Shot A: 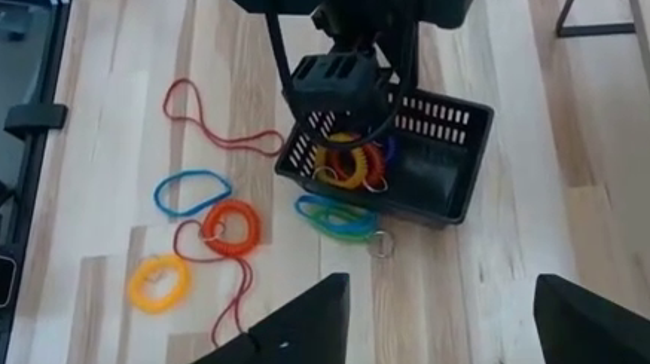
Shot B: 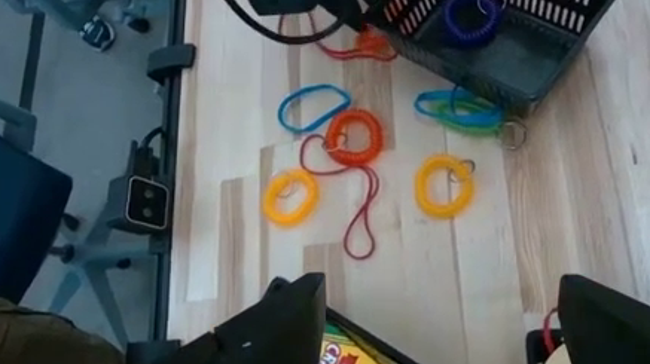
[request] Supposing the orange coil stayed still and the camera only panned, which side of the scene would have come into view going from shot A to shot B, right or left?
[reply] left
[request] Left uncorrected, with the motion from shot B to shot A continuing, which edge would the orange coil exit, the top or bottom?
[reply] bottom
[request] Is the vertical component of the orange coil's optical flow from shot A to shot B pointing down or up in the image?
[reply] up
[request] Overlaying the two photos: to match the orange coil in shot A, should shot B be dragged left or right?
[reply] left
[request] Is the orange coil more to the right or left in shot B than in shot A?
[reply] right
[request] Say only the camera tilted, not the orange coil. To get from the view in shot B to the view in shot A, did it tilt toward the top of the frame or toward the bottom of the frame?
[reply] toward the top of the frame
